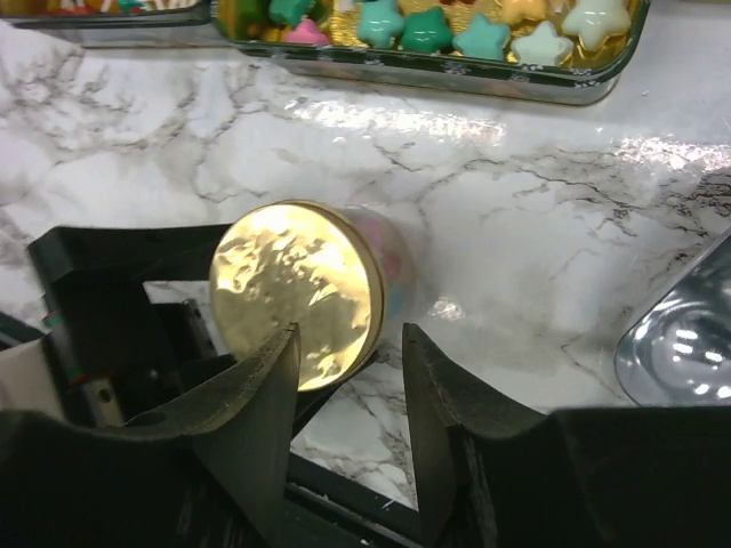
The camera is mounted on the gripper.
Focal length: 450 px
> Tell me whether the gold lid @ x=292, y=263 is left or right of the end effector.
1. right
2. left
2
> What lateral offset separates the polished metal scoop @ x=674, y=356 from the gripper's fingertips?
1. left 12.4 cm
2. right 12.4 cm
2
> Given the gripper's current pointing direction, how far ahead of the fingertips is the gold lid @ x=292, y=263?
1. 4.4 cm
2. 18.2 cm
3. 9.0 cm
1
